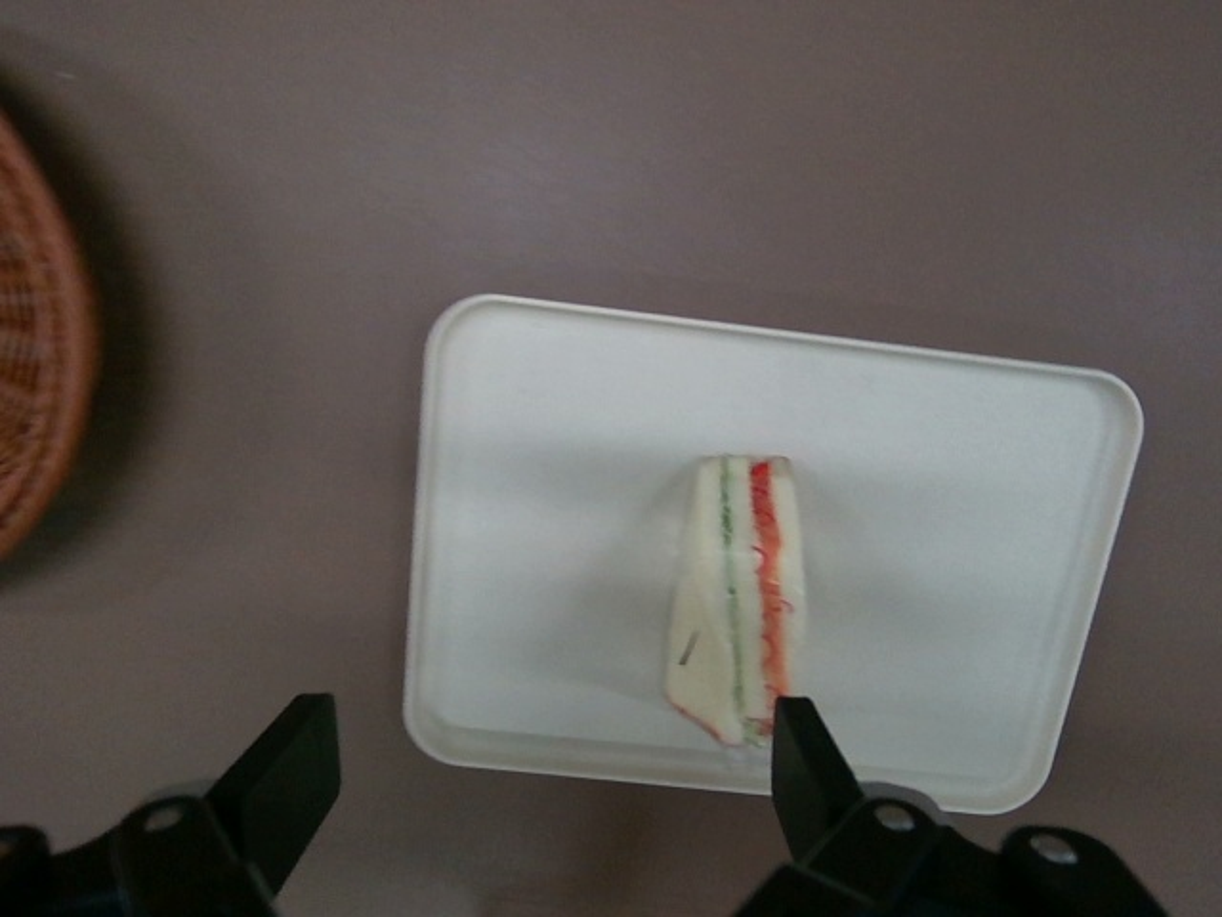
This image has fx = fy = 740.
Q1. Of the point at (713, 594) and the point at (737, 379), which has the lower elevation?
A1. the point at (737, 379)

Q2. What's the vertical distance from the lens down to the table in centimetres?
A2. around 38.9 cm

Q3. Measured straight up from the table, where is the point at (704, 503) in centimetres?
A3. around 2.0 cm

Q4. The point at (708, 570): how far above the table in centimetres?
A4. around 4.6 cm

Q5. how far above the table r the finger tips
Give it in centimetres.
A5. around 24.0 cm

